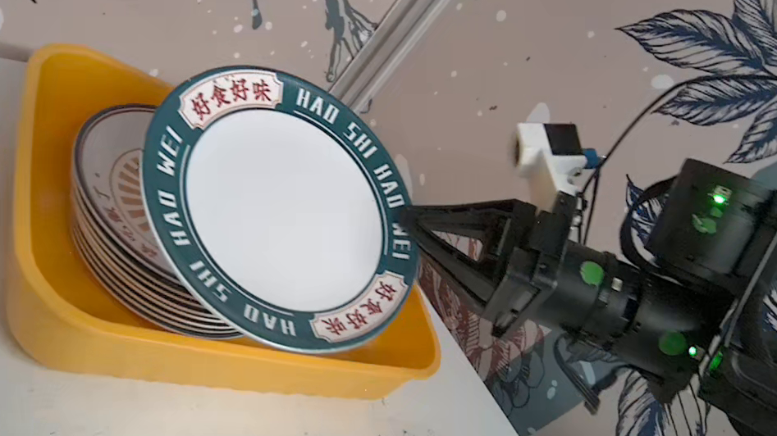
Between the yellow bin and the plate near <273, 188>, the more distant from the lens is the plate.
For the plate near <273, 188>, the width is eighteen centimetres.
